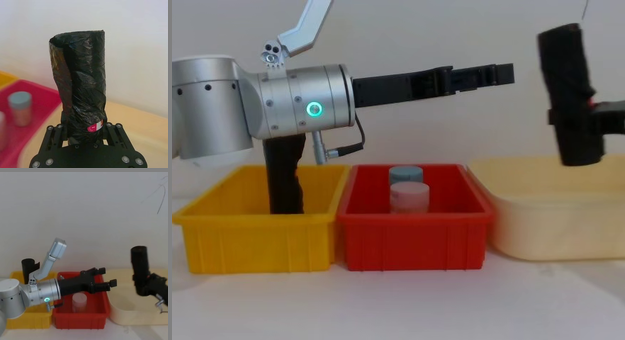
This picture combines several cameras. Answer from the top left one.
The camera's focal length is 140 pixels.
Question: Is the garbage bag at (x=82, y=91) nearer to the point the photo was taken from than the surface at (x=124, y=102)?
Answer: yep

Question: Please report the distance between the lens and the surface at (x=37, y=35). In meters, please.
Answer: Maybe 0.394 m.

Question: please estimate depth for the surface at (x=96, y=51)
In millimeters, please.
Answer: Its depth is about 99 mm.

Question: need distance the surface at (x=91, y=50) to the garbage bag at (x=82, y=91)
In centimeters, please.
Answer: My estimate is 3.5 cm.

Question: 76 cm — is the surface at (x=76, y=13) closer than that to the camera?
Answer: yep

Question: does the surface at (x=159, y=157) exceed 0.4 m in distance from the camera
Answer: nope

